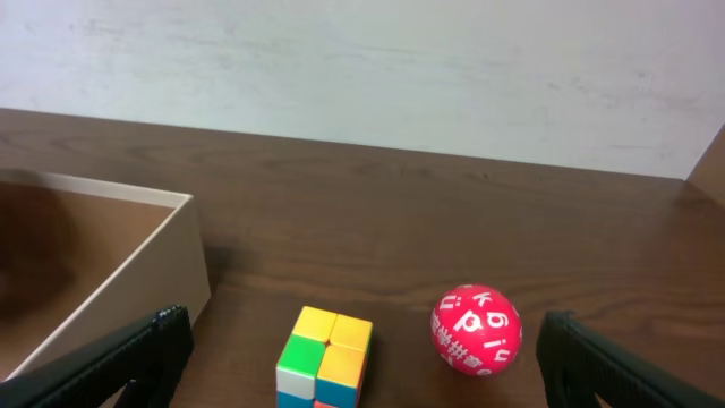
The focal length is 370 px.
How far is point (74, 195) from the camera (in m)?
0.263
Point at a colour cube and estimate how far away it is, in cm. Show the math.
Location: (321, 366)
Edge pixels: (282, 354), (363, 371)
Span in the image = sqrt((363 - 282)^2 + (371 - 354)^2) = 83 px
True span: about 4.9 cm
Depth = focal length * true span / span in the image = 370 * 4.9 / 83 = 21.8 cm
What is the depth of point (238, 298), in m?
0.315
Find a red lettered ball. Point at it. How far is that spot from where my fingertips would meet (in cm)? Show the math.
Where the fingertips would meet: at (358, 337), depth: about 9.5 cm
Red lettered ball: at (477, 330), depth: about 24.1 cm
Forward = object depth - fingertip depth = 24.1 - 9.5 = 14.6 cm
Right of the fingertips: about 7.8 cm
Down from the fingertips: about 4.9 cm
Distance = sqrt(forward^2 + right^2 + down^2) = sqrt(14.6^2 + 7.8^2 + 4.9^2) = 17.3 cm
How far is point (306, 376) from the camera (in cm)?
20.8
